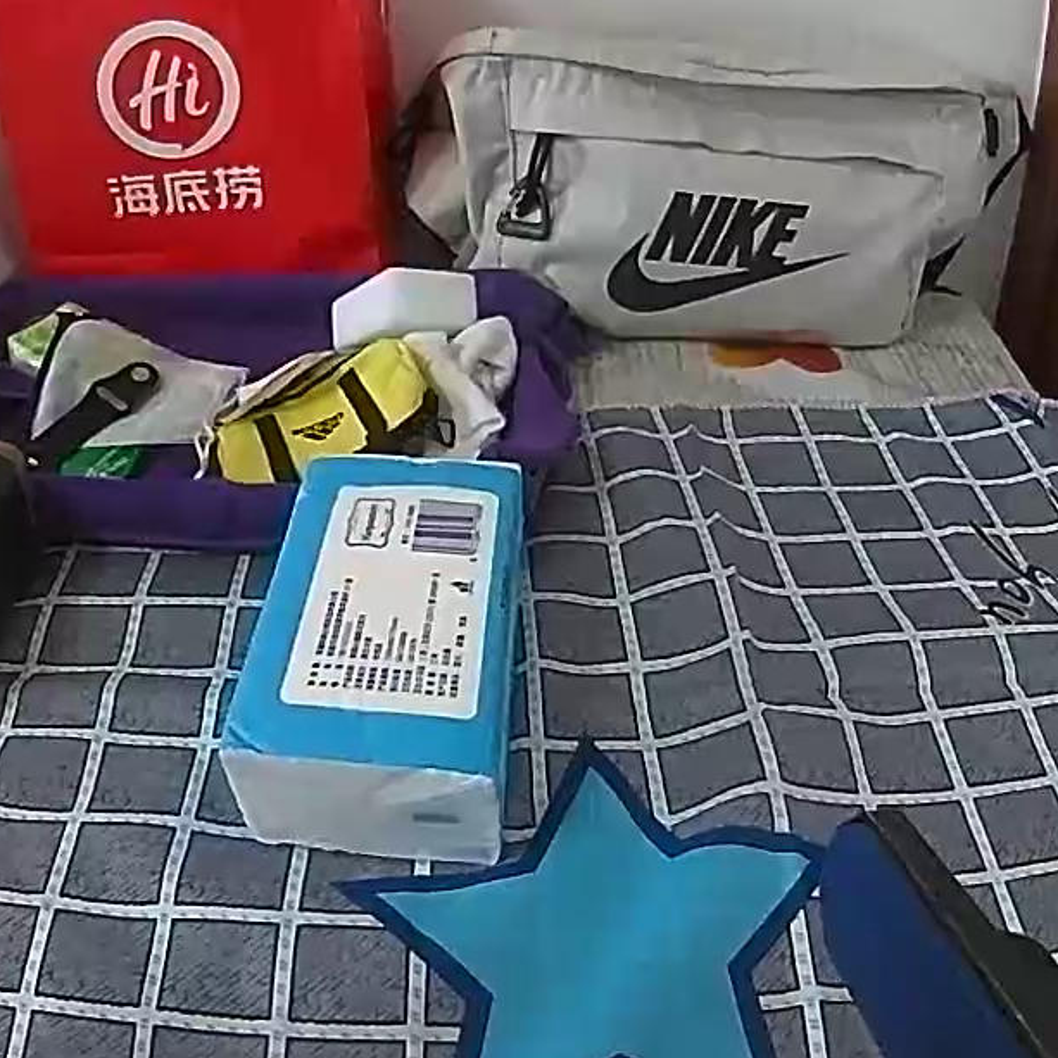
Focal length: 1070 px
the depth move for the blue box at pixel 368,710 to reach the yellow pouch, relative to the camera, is farther
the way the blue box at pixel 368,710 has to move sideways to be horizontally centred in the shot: right.
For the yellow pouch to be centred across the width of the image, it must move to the right.
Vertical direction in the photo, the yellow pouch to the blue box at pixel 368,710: down.
